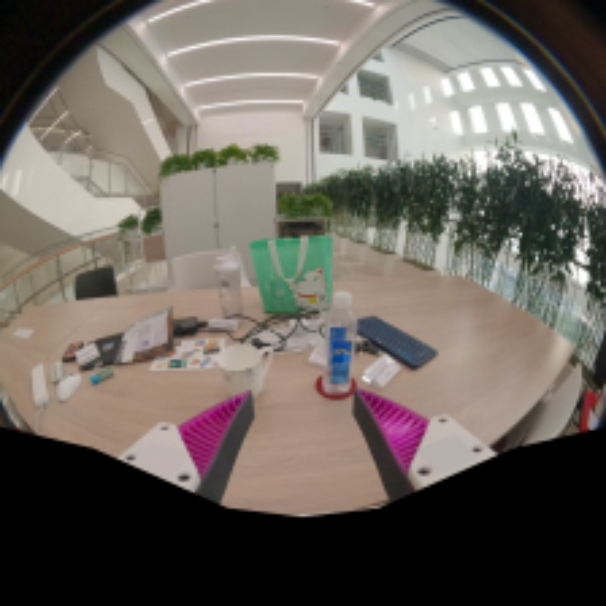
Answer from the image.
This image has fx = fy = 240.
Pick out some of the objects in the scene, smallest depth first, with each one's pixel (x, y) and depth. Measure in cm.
- clear plastic bottle: [342, 325]; 40.3 cm
- white mug: [244, 366]; 41.0 cm
- dark blue keyboard: [412, 353]; 56.2 cm
- sticker sheet: [188, 355]; 57.9 cm
- clear plastic water bottle: [228, 269]; 71.5 cm
- green tote bag: [293, 274]; 76.0 cm
- green potted plant: [171, 166]; 239.4 cm
- green potted plant: [128, 225]; 251.4 cm
- green potted plant: [204, 158]; 253.3 cm
- green potted plant: [234, 152]; 260.9 cm
- white cabinet: [206, 209]; 269.8 cm
- green potted plant: [261, 152]; 270.1 cm
- green potted plant: [152, 220]; 272.4 cm

